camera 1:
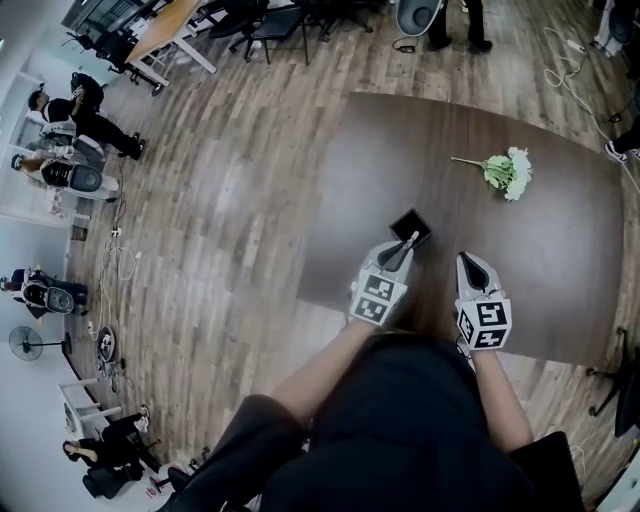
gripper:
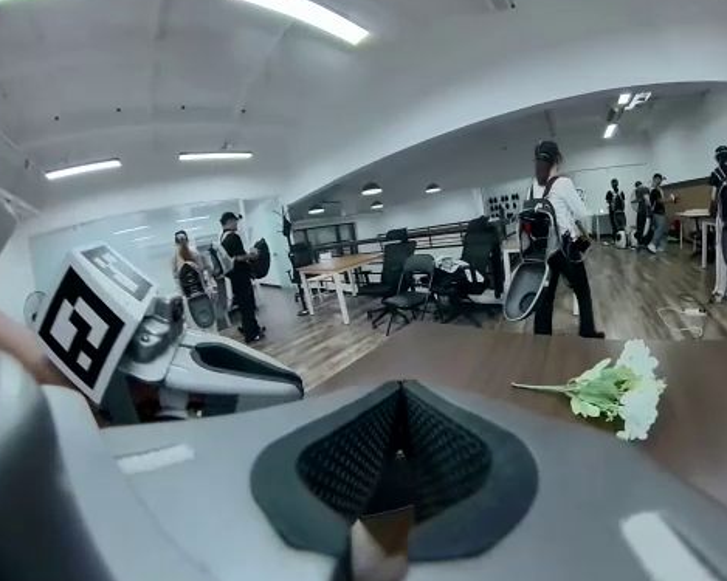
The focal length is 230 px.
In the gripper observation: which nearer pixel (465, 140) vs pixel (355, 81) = pixel (355, 81)
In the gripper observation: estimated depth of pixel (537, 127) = 3.3 meters
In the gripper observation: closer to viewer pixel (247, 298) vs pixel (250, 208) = pixel (247, 298)
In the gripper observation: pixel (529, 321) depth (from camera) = 2.1 meters
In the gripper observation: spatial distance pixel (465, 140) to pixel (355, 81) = 2.5 meters
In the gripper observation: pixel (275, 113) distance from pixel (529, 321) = 5.5 meters
